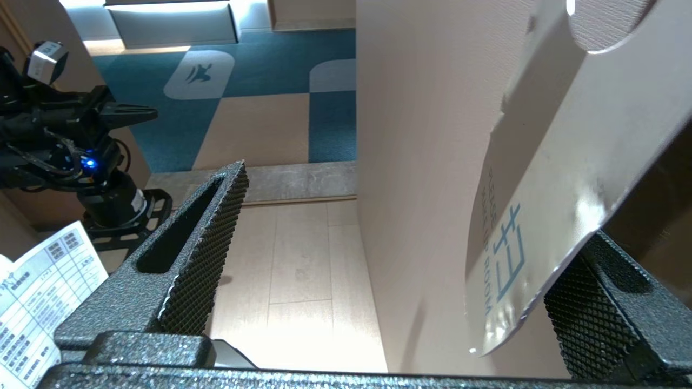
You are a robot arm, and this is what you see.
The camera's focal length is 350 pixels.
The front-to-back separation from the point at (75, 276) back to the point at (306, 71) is 185 cm.
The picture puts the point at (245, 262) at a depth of 121 cm.
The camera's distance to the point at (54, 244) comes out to 36 cm.
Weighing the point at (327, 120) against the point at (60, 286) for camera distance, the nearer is the point at (60, 286).
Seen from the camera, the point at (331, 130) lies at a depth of 175 cm.
